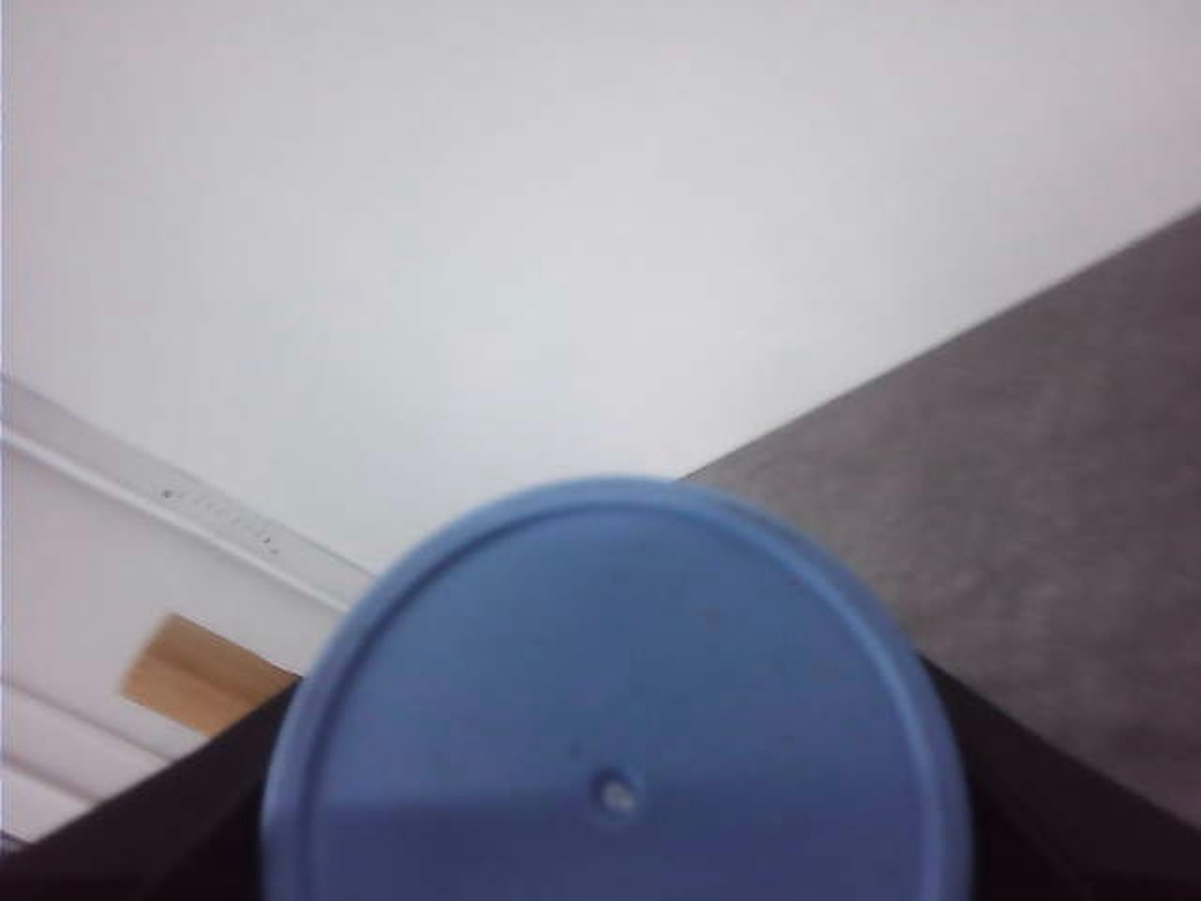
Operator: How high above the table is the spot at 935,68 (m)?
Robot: 0.172 m
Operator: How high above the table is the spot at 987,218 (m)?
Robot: 0.071 m
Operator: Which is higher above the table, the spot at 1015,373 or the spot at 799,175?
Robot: the spot at 799,175
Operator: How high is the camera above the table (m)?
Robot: 0.317 m
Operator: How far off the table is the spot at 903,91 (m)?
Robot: 0.175 m
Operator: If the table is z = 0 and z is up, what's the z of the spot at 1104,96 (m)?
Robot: 0.094 m
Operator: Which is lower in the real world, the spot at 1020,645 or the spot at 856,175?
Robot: the spot at 1020,645
